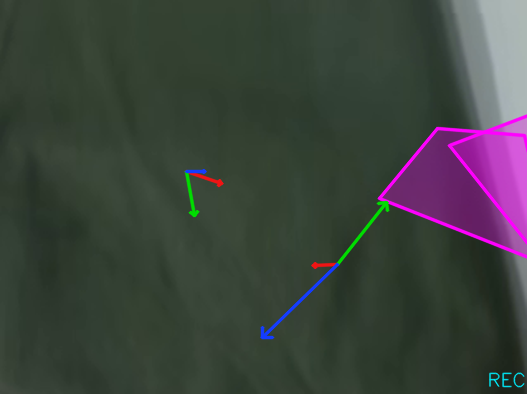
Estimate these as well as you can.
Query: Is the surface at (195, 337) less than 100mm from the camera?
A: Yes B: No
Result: B
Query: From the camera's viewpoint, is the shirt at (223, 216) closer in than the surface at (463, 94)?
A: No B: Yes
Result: A
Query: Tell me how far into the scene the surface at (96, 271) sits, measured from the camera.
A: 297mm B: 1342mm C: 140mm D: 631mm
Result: A
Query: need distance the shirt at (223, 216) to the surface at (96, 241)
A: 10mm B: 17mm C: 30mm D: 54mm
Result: D
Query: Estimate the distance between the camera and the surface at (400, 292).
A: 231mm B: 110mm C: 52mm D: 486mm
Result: A
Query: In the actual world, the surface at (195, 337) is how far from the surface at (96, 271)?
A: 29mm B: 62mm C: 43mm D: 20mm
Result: C
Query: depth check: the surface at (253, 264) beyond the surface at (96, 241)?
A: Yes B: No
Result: B
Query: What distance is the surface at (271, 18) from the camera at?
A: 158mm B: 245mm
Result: B
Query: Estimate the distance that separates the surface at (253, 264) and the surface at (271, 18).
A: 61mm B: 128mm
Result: A
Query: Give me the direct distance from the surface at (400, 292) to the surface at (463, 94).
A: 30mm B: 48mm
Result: B
